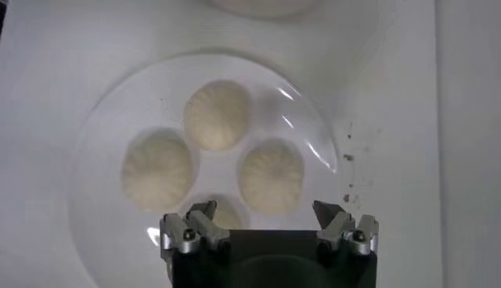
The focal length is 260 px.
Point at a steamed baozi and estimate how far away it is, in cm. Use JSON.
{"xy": [217, 115], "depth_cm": 32.2}
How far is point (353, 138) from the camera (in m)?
0.355
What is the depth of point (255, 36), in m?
0.346
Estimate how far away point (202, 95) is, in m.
0.318
